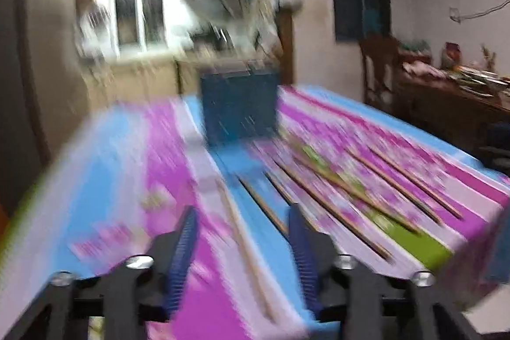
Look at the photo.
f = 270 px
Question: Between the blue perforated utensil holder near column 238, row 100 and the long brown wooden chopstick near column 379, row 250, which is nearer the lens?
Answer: The long brown wooden chopstick.

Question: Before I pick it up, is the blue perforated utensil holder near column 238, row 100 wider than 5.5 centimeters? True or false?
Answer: True.

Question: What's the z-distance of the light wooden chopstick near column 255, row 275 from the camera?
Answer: 22.0 centimeters.

